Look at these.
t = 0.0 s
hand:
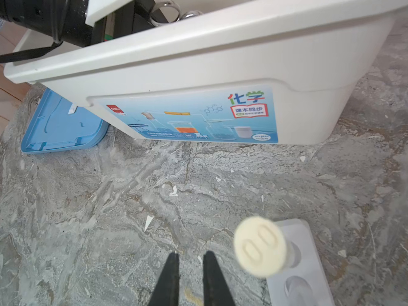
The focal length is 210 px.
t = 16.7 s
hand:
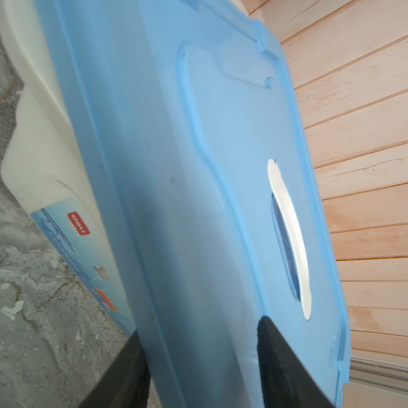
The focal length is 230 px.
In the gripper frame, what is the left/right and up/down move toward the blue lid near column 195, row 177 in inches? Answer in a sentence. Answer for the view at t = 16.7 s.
To line the gripper up with the blue lid near column 195, row 177, it should move 0.1 in left and 2.1 in up.
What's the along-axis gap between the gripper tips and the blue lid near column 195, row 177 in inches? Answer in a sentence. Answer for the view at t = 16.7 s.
Counting only the direction the gripper points, the blue lid near column 195, row 177 is ahead of the jaw tips by 1.1 in.
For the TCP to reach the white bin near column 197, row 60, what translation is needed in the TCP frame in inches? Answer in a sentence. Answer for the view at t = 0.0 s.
In the end effector's own frame, reaching the white bin near column 197, row 60 takes a move of 0.2 in right, 2.9 in up and 3.0 in forward.
